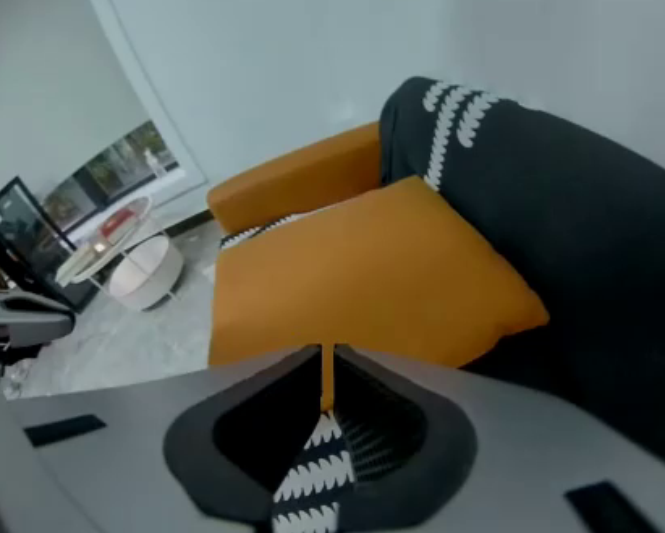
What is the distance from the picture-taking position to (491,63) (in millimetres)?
275

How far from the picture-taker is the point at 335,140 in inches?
23.36

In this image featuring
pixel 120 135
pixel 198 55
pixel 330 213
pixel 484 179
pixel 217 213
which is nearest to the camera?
pixel 484 179

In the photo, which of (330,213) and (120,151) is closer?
(330,213)

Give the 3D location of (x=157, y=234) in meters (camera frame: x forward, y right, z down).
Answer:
(1.449, -1.205, -0.187)

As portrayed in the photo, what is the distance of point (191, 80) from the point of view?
89.4cm

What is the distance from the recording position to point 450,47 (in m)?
0.326

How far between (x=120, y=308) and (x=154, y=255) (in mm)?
462

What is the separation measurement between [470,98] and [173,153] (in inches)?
57.90

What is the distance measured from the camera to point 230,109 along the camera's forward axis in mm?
1050

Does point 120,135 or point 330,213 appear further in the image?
point 120,135

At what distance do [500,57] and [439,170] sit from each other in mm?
231

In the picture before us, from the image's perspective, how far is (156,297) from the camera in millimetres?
1054

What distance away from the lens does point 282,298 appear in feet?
1.205

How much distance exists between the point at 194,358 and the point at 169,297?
447 millimetres

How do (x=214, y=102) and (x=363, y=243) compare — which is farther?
(x=214, y=102)

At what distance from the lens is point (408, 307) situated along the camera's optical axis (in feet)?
1.014

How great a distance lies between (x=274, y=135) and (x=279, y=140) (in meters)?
0.041

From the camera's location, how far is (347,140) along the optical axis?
586 millimetres

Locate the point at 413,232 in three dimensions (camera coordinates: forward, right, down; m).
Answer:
(0.370, 0.127, -0.051)

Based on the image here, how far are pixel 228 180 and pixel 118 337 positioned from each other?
1149mm

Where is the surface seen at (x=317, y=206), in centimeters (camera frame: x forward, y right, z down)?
(67.6, -4.1, -16.9)

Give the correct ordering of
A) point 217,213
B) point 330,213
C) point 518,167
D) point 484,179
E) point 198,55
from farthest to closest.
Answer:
point 198,55, point 217,213, point 330,213, point 484,179, point 518,167
